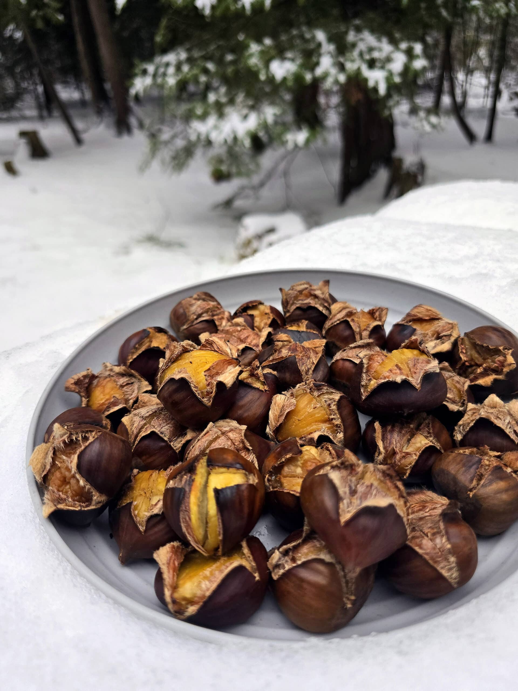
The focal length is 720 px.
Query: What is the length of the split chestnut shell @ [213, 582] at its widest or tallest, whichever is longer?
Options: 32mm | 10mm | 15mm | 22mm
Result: 32mm
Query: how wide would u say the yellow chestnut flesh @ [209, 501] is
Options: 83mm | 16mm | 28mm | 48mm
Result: 16mm
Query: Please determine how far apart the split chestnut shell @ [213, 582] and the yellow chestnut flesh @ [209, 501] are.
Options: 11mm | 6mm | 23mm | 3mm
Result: 23mm
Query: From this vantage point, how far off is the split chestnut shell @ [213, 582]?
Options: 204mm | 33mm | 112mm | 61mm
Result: 204mm
